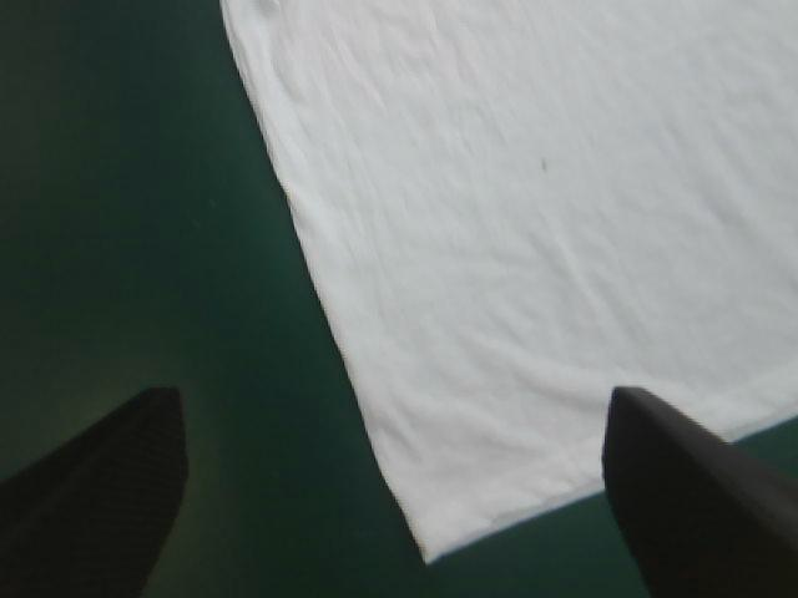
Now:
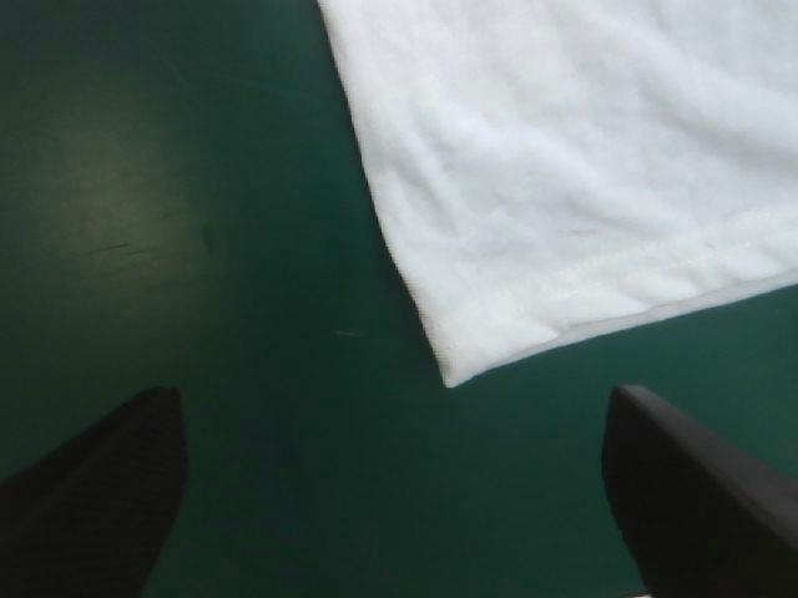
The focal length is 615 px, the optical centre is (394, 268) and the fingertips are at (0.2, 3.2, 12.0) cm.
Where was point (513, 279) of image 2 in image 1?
[460, 488]
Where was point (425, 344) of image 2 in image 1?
[409, 535]
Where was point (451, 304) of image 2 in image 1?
[424, 507]
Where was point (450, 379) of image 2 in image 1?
[427, 558]
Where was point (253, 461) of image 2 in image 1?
out of view
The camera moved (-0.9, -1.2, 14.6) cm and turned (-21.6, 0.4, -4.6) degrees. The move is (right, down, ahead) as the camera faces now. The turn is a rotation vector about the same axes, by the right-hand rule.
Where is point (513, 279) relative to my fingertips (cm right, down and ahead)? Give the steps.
Same point in image 1: (460, 488)
Lens distortion: small
With the camera's turn undone = (460, 488) rotated by (21.6, -0.4, 4.6) degrees = (444, 252)
Shift in x = 444 - 513 = -69 px
Pixels from centre = 444 - 394 = 50 px
Depth = (focal length * move right - pixels from centre * move ahead) / shift = (615 * (-0.9) - 50 * 14.6) / (-69) = (-553.5 - 730) / (-69) = -1283.5 / (-69) = 18.6 cm
Right of the camera = (x - centre x) * depth / focal length = (513 - 394) * 18.6 / 615 = 3.6 cm
Down from the camera = (y - centre y) * depth / focal length = (279 - 268) * 18.6 / 615 = 0.3 cm
Offset = (right, down, depth) - fingertips = (3.6, 0.3, 18.6) - (0.2, 3.2, 12.0) = (3.4, -2.9, 6.6) cm
Between the fingers? no
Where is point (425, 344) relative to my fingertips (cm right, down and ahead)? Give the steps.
Same point in image 1: (409, 535)
Lens distortion: small
With the camera's turn undone = (409, 535) rotated by (21.6, -0.4, 4.6) degrees = (393, 288)
Shift in y = 288 - 344 = -56 px
Pixels from centre = 288 - 268 = 20 px
Depth = (focal length * move down - pixels from centre * move ahead) / shift = (615 * (-1.2) - 20 * 14.6) / (-56) = (-738 - 292) / (-56) = -1030 / (-56) = 18.4 cm
Right of the camera = (x - centre x) * depth / focal length = (425 - 394) * 18.4 / 615 = 0.9 cm
Down from the camera = (y - centre y) * depth / focal length = (344 - 268) * 18.4 / 615 = 2.3 cm
Offset = (right, down, depth) - fingertips = (0.9, 2.3, 18.4) - (0.2, 3.2, 12.0) = (0.7, -0.9, 6.4) cm
Between the fingers? no
